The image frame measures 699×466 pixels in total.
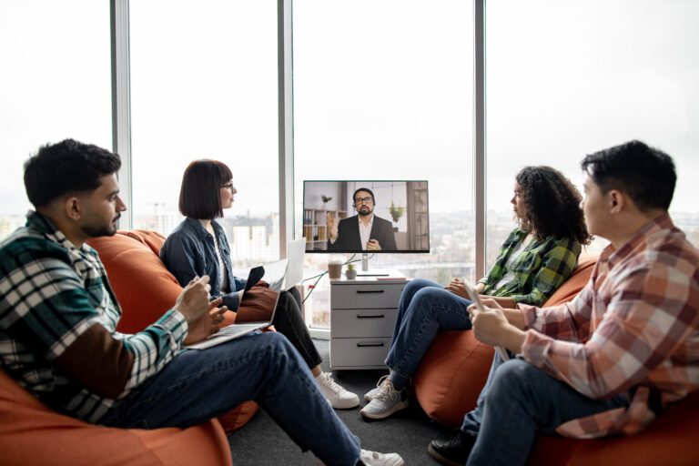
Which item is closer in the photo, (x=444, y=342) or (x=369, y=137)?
(x=444, y=342)

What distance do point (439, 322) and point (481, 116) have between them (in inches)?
63.6

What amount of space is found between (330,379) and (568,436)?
134cm

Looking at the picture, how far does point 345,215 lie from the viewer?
116 inches

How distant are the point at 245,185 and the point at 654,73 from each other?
2.61 m

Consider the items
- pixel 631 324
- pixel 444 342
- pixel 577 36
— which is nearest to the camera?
pixel 631 324

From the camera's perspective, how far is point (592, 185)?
125 cm

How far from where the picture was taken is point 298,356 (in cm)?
137

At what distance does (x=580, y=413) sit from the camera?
3.67 ft

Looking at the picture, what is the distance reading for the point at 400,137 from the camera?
3275 mm

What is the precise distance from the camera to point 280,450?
6.08ft

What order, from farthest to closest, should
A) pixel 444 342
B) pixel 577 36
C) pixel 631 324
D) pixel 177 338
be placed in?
pixel 577 36 → pixel 444 342 → pixel 177 338 → pixel 631 324

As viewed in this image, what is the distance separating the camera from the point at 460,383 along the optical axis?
1874mm

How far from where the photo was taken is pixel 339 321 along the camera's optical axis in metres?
2.62

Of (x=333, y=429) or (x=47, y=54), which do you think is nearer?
(x=333, y=429)

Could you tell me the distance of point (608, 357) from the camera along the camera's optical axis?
102 centimetres

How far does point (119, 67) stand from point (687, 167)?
367 centimetres

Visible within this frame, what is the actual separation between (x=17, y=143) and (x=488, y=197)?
3.19 meters

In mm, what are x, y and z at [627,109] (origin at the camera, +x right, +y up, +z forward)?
(1487, 659, 2492)

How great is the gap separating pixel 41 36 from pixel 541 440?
3.83 meters

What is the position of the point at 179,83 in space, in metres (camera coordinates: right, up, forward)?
(-1.27, 1.12, 3.49)

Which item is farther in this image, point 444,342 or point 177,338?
point 444,342

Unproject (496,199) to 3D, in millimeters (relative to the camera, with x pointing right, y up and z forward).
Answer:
(974, 220, 3088)
